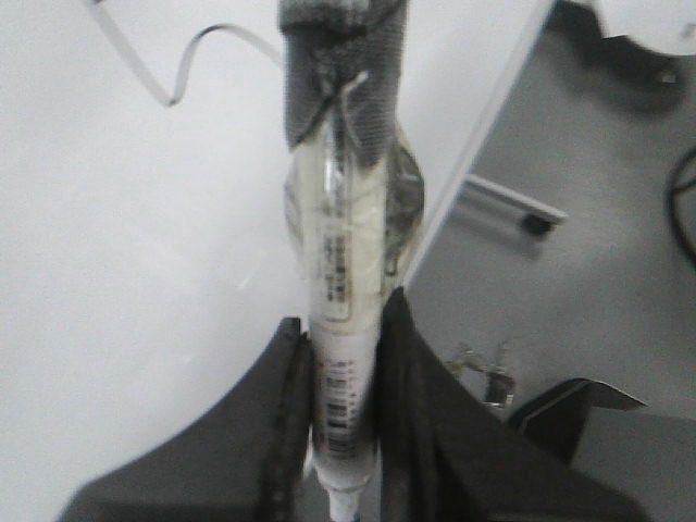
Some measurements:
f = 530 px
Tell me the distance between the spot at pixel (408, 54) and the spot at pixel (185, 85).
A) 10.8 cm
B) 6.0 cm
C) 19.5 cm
C
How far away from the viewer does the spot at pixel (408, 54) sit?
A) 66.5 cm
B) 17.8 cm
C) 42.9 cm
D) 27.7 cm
C
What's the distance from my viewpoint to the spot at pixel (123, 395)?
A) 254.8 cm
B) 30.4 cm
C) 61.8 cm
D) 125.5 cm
B
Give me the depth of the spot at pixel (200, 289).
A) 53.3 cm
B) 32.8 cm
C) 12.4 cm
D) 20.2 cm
B
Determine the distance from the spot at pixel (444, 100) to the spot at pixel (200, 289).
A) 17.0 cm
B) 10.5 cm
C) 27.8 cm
C
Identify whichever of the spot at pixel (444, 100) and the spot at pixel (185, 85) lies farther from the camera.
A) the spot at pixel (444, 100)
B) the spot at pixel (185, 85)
A
